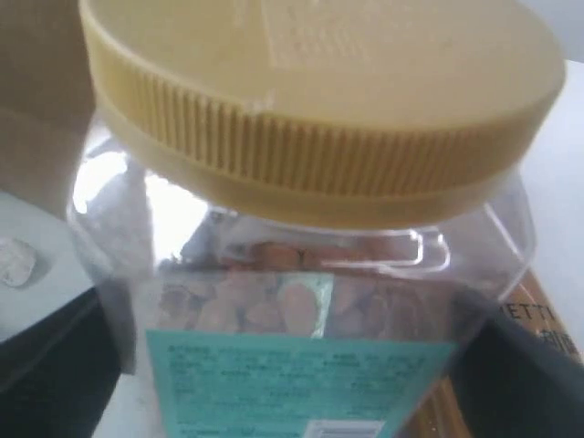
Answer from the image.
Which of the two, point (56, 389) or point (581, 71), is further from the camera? point (581, 71)
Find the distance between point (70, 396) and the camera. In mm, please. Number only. 66
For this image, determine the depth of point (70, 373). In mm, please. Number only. 76
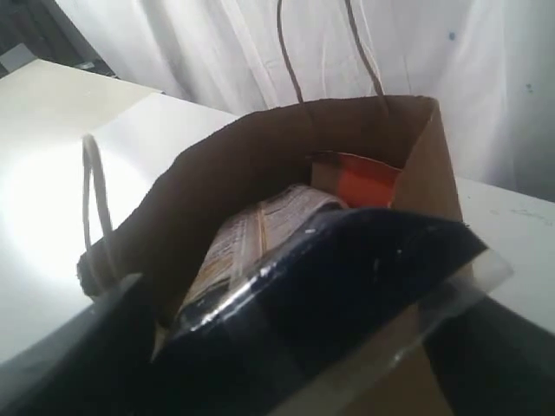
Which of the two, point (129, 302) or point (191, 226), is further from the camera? point (191, 226)
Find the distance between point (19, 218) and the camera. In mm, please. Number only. 829
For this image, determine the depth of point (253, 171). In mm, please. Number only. 386
